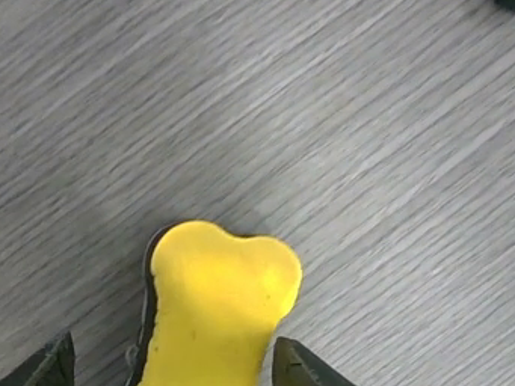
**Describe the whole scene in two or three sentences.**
A yellow bone-shaped object with a dark side edge sits on a grey surface with a streaky, wood-like grain. Dark gripper fingers reach in from the bottom edge on either side of it. A small part of something black shows in the top right corner.

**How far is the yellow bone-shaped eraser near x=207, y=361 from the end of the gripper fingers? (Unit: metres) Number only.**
0.008

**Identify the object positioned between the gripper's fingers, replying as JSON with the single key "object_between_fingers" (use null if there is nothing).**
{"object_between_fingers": "yellow bone-shaped object"}

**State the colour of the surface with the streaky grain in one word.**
Grey

